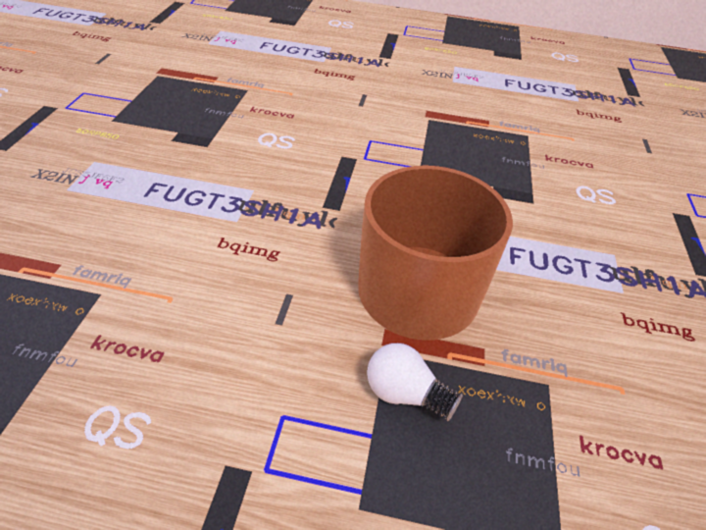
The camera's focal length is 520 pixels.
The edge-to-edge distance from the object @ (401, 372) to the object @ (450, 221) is 22 millimetres.
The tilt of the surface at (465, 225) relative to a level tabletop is 89°.
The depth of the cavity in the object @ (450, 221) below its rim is 69 millimetres.
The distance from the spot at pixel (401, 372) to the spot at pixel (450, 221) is 130 millimetres.
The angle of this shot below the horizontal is 46°.
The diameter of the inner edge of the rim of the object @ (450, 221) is 82 millimetres.
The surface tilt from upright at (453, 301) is 1°.
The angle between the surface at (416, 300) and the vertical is 2°.
